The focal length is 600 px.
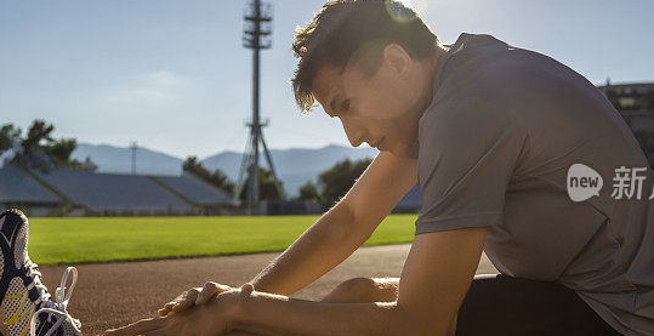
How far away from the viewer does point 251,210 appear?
46.8 metres

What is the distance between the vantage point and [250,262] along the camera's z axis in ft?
24.3

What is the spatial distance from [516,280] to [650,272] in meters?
0.36

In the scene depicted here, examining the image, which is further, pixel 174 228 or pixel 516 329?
pixel 174 228

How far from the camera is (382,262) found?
748cm

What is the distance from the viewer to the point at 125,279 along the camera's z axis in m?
5.56

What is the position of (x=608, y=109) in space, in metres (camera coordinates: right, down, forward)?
(0.79, -0.16, 1.66)

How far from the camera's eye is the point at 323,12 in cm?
176

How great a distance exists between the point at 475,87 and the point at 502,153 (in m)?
0.18

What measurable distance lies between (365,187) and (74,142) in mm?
67325

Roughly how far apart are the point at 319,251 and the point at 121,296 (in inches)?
107

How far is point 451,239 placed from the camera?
1.36m

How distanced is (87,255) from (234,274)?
337 centimetres

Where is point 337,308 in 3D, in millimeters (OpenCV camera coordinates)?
(28, 353, 1508)

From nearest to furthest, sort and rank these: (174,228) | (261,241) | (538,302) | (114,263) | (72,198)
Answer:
(538,302) → (114,263) → (261,241) → (174,228) → (72,198)

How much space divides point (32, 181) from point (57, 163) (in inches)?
641

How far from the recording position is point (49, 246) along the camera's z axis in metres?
10.3

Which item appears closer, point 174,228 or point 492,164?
point 492,164

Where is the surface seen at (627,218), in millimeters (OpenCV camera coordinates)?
(819, 138, 1611)

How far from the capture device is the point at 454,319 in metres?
1.59

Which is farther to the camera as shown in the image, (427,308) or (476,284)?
(476,284)

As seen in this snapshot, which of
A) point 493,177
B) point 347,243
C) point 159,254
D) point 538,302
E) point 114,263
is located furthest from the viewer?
point 159,254

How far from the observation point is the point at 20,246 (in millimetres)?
1835
